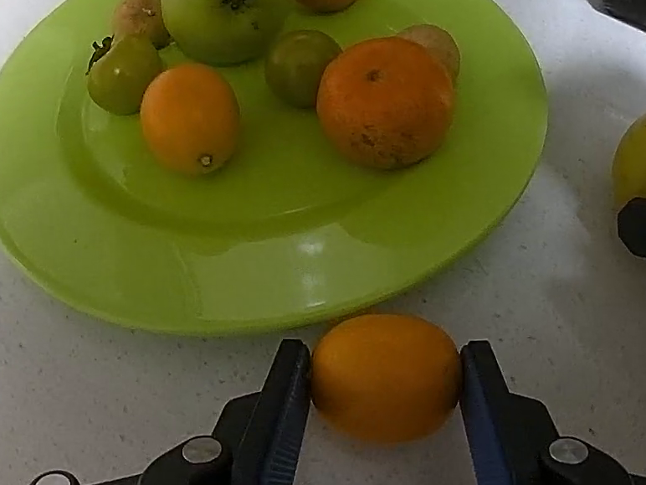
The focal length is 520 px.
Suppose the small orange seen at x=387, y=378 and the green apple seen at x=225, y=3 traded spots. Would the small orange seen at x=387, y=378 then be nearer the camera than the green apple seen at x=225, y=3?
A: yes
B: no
B
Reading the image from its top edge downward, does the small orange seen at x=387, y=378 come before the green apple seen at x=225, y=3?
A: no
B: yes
A
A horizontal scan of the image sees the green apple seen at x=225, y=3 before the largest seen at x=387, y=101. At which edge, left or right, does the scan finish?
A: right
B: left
A
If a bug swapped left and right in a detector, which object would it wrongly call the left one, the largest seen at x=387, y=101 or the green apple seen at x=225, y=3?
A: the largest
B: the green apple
A
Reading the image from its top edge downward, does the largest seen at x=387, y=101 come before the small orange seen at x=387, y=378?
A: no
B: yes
B
